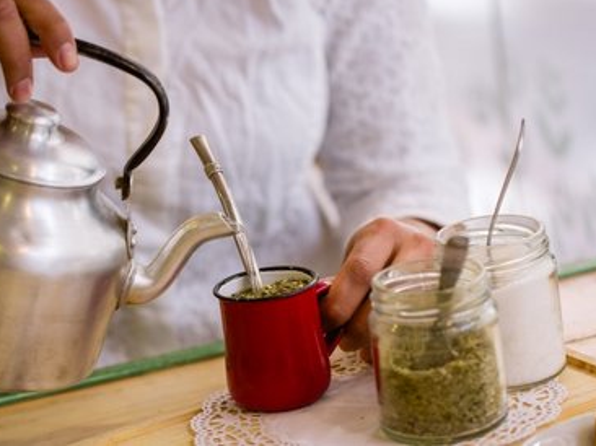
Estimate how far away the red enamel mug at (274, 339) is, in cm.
92.4
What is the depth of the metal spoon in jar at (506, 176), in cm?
92.9
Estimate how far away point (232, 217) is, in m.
0.929
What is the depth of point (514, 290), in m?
0.914
